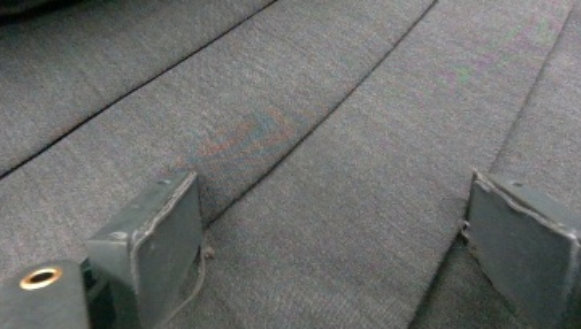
How much is the distance from the flat cloth seen at (338, 174) to the spot at pixel (12, 94)?
a: 11.0 centimetres b: 5.3 centimetres
a
Determine whether the spot at pixel (2, 250) is positioned farther from the camera than the spot at pixel (71, 112).
a: Yes b: No
b
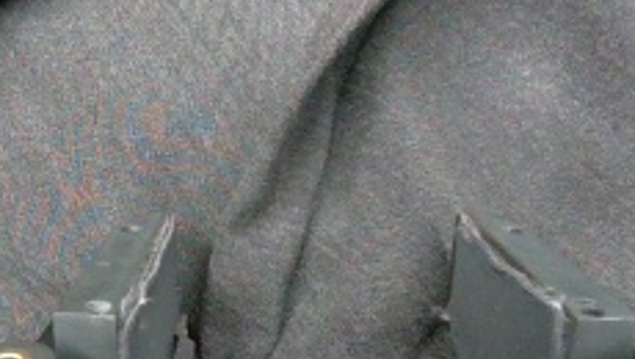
How much is the distance from the cloth seen at (230, 67) to the spot at pixel (42, 147)?
a: 2.0 centimetres b: 4.0 centimetres
b
Determine whether the spot at pixel (451, 86) is positioned farther from the camera than the spot at pixel (321, 327).
a: No b: Yes
b
